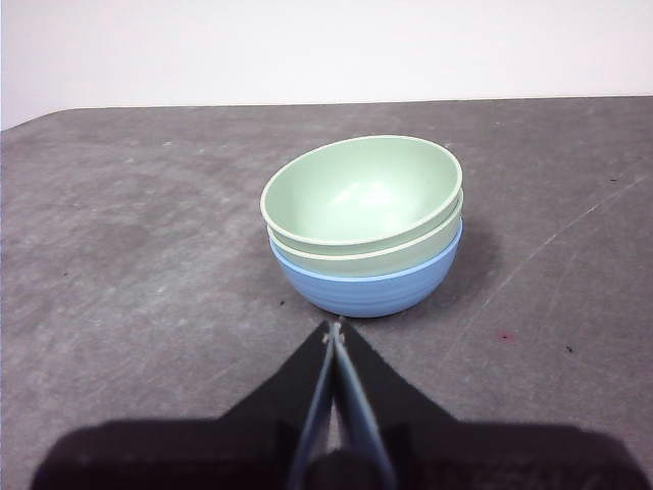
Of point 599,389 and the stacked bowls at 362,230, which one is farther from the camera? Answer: the stacked bowls at 362,230
